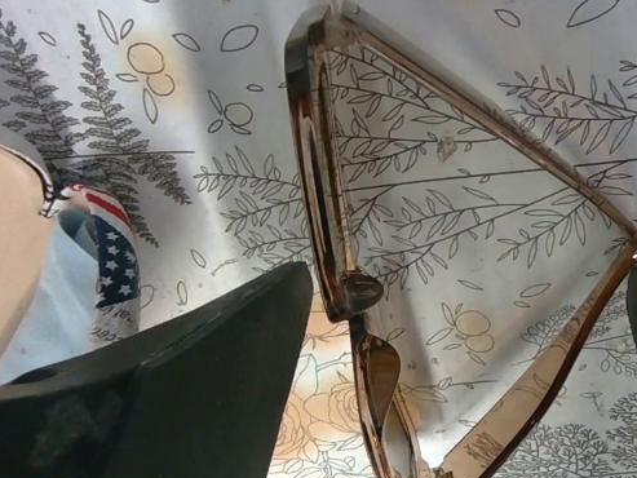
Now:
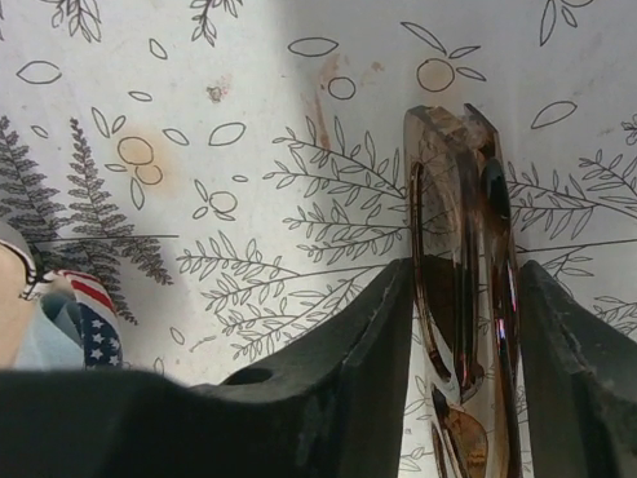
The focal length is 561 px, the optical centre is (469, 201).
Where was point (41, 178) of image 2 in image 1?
[53, 90]
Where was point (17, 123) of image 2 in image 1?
[24, 29]
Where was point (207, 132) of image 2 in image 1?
[218, 36]
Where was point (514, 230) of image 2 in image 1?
[547, 144]
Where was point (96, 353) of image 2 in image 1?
[111, 264]
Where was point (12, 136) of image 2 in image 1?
[20, 43]
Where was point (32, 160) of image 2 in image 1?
[42, 70]
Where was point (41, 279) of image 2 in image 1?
[59, 196]
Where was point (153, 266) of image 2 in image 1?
[170, 185]
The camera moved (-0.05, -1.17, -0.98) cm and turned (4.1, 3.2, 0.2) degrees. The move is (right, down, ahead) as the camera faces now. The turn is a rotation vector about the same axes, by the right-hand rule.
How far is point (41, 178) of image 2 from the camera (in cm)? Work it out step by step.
Match in image 1: (53, 90)
Lens distortion: small
With the camera's turn undone = (53, 90) rotated by (-4.1, -3.2, -0.2) degrees = (7, 129)
Disparity in y = 129 - 178 = -49 px
Pixels from centre = 129 - 201 = -72 px
Depth = (focal length · move down - pixels from centre · move ahead) / disparity = (561 · (-1.17) - (-72) · (-0.98)) / (-49) = (-656.37 - 70.56) / (-49) = -726.93 / (-49) = 14.8 cm
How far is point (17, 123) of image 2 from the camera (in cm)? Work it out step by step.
Match in image 1: (24, 29)
Lens distortion: too large to triangulate
Estimated depth ≈ 13.7 cm
